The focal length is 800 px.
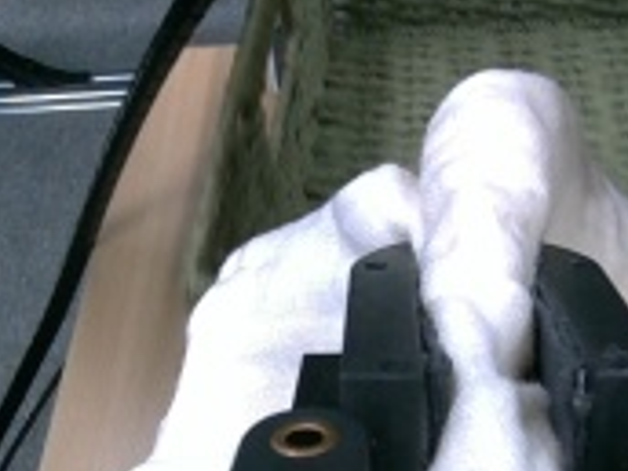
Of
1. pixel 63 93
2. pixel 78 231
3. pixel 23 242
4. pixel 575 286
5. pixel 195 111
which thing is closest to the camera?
pixel 575 286

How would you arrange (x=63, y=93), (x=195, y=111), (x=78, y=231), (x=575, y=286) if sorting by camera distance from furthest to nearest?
(x=63, y=93), (x=195, y=111), (x=78, y=231), (x=575, y=286)

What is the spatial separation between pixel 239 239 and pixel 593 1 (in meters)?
0.264

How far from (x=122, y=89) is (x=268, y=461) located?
1415mm

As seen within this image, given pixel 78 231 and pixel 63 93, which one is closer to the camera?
pixel 78 231

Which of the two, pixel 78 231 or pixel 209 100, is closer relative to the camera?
pixel 78 231

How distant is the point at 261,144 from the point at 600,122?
19.0 centimetres

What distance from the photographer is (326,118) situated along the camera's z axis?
40.9 centimetres

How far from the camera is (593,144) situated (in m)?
0.375

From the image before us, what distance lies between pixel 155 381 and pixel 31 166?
3.605ft

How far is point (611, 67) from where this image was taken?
1.326 feet

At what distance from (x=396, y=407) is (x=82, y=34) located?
157.1 cm

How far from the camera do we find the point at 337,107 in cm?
41.3

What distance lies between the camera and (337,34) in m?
0.445

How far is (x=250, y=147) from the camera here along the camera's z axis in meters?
0.274

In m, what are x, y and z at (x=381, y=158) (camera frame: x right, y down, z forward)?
(0.034, -0.037, 0.389)

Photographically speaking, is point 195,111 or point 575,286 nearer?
point 575,286

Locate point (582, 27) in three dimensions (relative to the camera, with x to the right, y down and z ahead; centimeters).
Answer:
(14.7, -11.4, 42.3)

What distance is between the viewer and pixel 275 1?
0.314 meters

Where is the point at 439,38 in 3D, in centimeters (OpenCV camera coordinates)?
(7.0, -10.8, 43.3)

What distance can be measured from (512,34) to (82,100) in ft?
3.693

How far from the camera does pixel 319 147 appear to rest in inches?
15.68

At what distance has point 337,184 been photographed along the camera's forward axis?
0.382m
